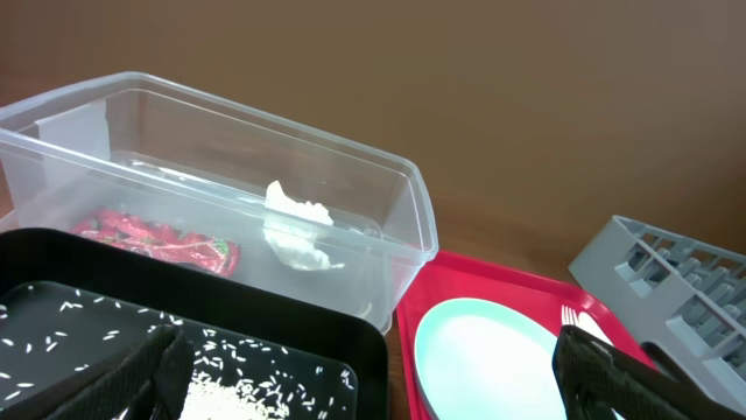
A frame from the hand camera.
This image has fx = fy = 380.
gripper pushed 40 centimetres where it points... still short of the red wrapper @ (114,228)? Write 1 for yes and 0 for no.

0

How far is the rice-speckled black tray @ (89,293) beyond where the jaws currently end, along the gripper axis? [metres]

About 0.146 metres.

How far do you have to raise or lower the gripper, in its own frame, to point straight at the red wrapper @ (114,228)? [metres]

Down by 0.075 metres.

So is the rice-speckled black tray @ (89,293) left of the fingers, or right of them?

Left.

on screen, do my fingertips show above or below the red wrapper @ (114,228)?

Below.

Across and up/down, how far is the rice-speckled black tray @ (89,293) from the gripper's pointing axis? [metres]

Left by 0.206 metres, down by 0.101 metres.

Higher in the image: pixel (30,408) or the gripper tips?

The gripper tips.

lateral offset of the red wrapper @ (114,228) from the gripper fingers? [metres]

Left by 0.212 metres.

